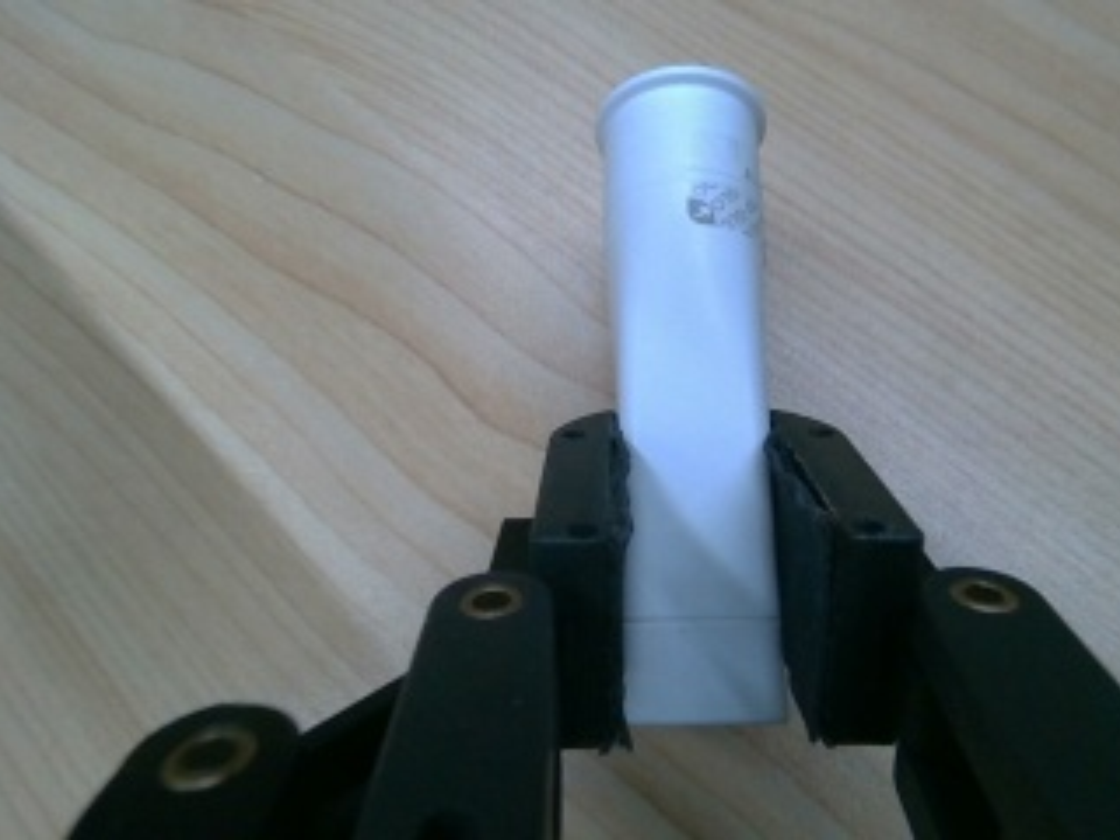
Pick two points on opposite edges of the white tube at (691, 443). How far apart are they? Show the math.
Real span ≈ 7.5 cm
Opposite edges: (678, 67), (702, 721)
Span in the image = √((702 − 678)² + (721 − 67)²) = 654 px
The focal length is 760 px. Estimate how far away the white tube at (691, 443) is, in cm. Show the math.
Distance from the camera = focal length × real span / span in the image = 760 × 7.5 / 654 = 8.7 cm
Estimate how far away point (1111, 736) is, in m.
0.053
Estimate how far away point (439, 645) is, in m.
0.064
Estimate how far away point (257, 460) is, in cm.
12.7
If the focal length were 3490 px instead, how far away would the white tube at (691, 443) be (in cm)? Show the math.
Distance from the camera = focal length × real span / span in the image = 3490 × 7.5 / 654 = 40.0 cm
